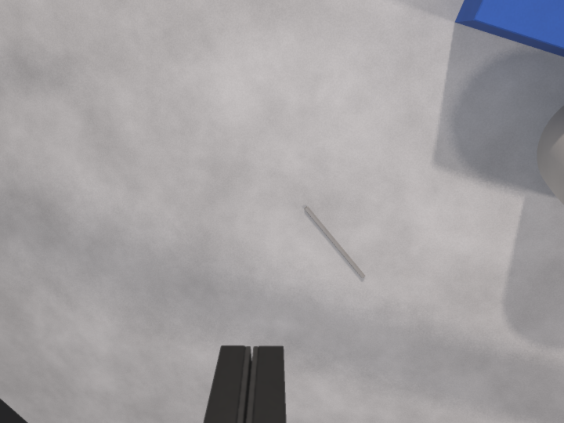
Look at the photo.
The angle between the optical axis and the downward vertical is 26°.
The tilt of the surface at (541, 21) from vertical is 90°.
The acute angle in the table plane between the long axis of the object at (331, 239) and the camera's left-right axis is 49°.
